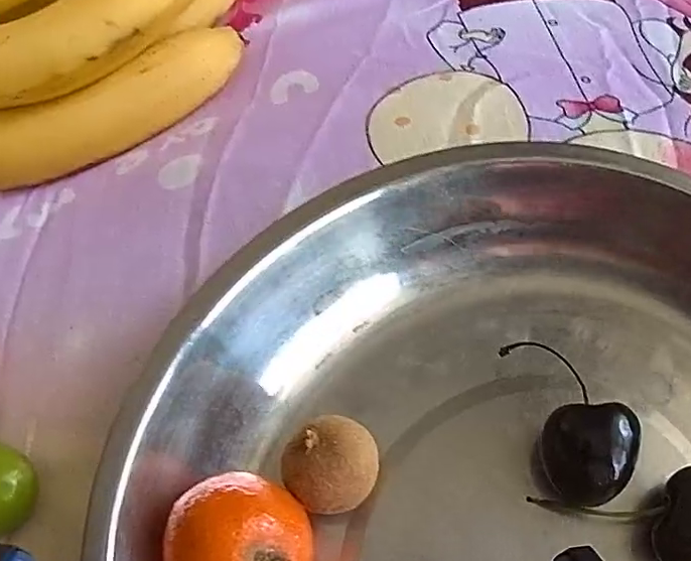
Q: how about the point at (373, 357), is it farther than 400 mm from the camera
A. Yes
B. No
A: B
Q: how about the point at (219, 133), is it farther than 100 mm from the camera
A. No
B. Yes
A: B
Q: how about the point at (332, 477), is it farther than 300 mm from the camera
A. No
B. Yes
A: A
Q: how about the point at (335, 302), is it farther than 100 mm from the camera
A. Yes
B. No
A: A
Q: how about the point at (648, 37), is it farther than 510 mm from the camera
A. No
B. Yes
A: A
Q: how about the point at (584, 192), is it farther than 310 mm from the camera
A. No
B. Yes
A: A
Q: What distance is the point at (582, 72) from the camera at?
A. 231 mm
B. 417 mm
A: A
